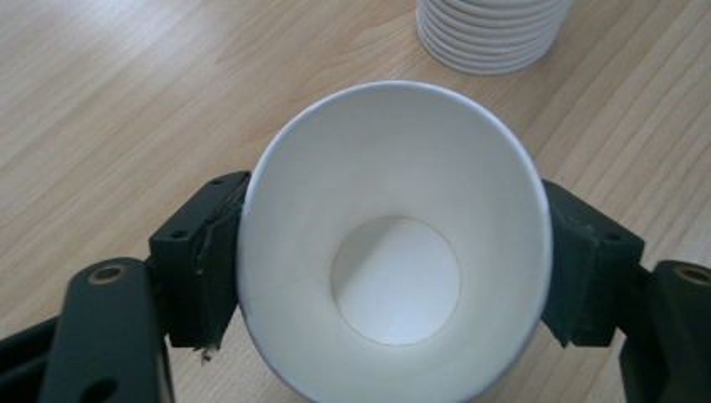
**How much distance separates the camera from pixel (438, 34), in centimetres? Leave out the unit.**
17.5

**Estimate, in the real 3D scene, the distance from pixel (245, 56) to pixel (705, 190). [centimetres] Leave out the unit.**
23.1

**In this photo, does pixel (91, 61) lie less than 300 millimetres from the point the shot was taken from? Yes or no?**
Yes.

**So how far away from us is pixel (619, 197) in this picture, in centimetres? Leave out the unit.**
15.4

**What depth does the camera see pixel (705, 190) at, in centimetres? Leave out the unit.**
15.1

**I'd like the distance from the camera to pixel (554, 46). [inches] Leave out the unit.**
7.3

